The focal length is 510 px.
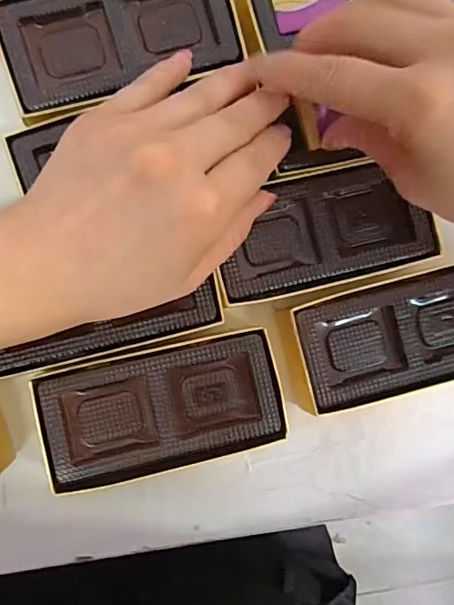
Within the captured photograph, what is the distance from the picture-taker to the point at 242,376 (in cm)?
25.5

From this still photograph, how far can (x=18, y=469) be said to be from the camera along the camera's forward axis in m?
0.264

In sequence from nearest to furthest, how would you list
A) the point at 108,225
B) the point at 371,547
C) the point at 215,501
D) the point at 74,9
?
the point at 108,225 < the point at 74,9 < the point at 215,501 < the point at 371,547

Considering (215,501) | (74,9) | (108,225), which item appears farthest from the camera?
(215,501)

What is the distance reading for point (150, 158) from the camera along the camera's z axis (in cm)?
18.6

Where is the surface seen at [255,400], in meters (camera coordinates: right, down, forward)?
(0.014, 0.048, 0.254)

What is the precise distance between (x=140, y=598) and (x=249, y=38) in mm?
347

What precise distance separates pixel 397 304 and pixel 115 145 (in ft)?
0.524

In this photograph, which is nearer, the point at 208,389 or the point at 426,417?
the point at 208,389

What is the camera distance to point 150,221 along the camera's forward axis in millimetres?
191

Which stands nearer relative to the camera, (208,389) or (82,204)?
(82,204)

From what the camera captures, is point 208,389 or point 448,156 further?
point 208,389

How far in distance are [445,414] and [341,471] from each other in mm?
68

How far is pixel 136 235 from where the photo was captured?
0.192 m

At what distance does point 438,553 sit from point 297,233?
99.1cm

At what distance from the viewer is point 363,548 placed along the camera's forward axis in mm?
985

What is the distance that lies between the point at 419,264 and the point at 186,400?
136 millimetres

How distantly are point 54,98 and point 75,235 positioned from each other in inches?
3.65

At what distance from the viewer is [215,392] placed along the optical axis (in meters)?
0.254

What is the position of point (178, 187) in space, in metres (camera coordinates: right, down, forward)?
(-0.018, -0.042, 0.188)

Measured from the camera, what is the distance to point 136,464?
24.8 centimetres

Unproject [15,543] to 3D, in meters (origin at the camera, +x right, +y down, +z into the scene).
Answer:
(-0.109, 0.124, 0.261)

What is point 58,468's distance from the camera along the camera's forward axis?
23.4cm
